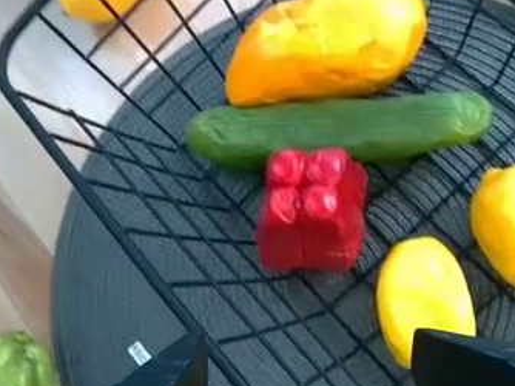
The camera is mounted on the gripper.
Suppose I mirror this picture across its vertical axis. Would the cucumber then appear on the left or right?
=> left
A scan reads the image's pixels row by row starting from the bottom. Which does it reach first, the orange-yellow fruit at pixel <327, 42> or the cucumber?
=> the cucumber
